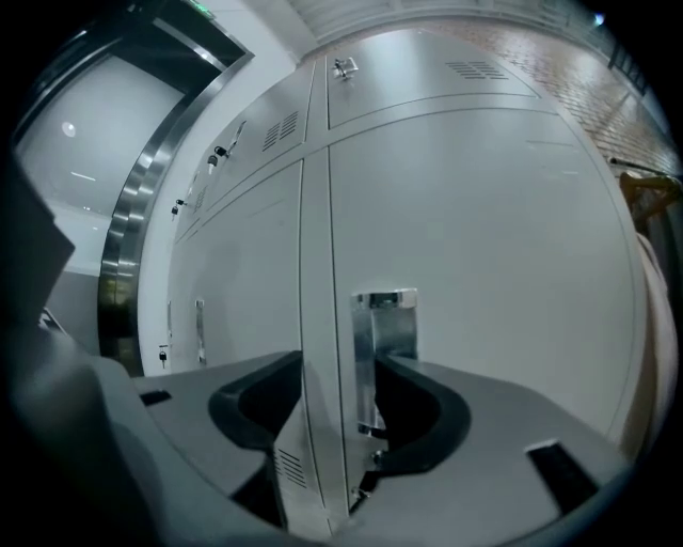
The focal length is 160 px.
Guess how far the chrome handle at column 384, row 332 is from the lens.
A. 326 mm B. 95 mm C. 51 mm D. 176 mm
B
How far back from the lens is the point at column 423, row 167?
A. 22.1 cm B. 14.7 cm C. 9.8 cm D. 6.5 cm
C
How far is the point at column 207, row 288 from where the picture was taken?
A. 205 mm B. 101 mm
A
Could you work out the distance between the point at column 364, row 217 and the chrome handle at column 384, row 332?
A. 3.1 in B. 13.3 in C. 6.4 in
A
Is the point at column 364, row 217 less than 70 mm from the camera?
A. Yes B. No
B
